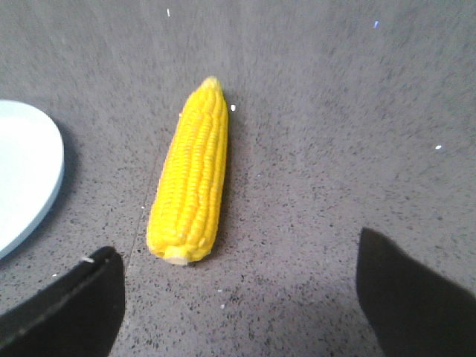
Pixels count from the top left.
- What is the depth gap between the gripper fingertips and the plate at (32,166), along the approach direction only?
- Looking down the gripper's axis, the fingertips are behind the plate at (32,166) by 0.215 meters.
- What is the depth gap between the gripper fingertips and the corn at (182,227), along the approach direction only?
- The approach depth from the fingertips to the corn at (182,227) is about 0.117 meters.
- Need the left-right offset of the plate at (32,166) wrt the fingertips.
- The left/right gap between the gripper fingers and the plate at (32,166) measures 0.189 meters to the left.
- Find the left/right offset of the corn at (182,227) relative to the tips of the gripper.
- To be in line with the corn at (182,227), the fingertips should slide 0.039 meters to the left.
